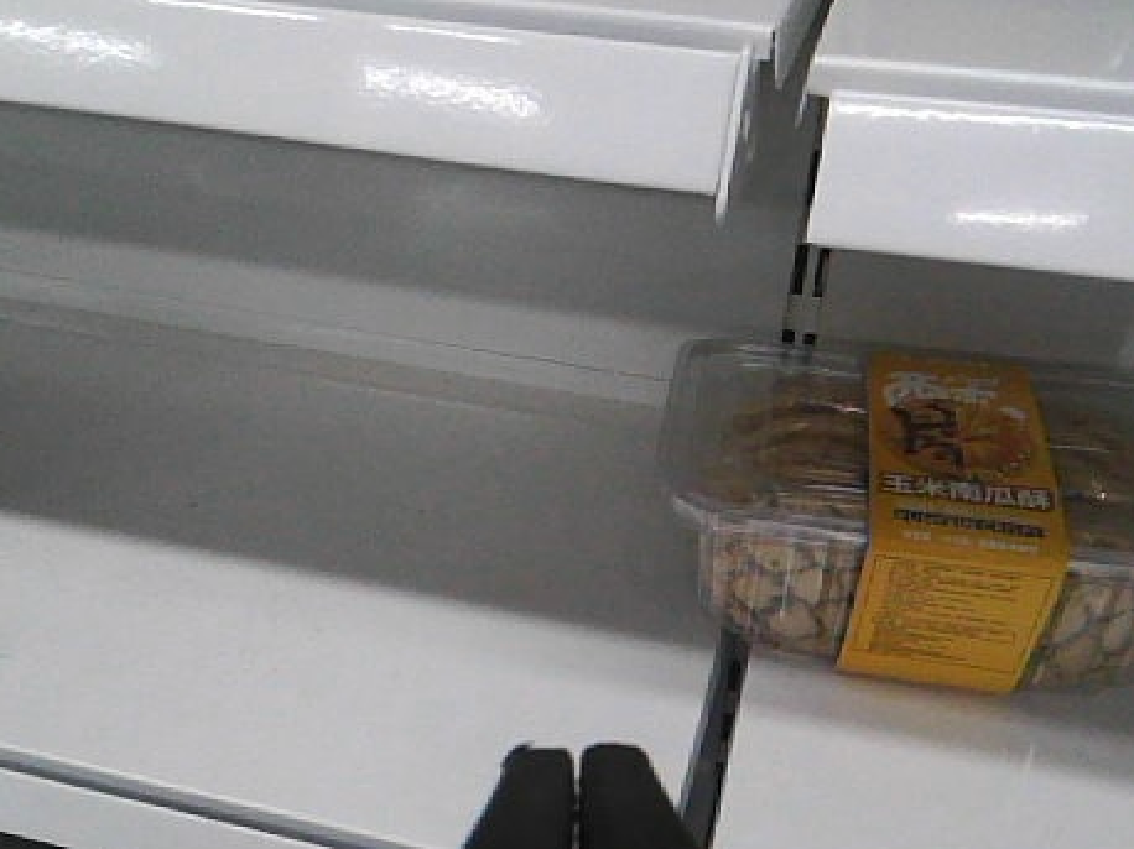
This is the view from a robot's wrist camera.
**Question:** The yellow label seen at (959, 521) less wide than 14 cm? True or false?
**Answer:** True.

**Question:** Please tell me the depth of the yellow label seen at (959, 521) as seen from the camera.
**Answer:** Depth: 18.4 in.

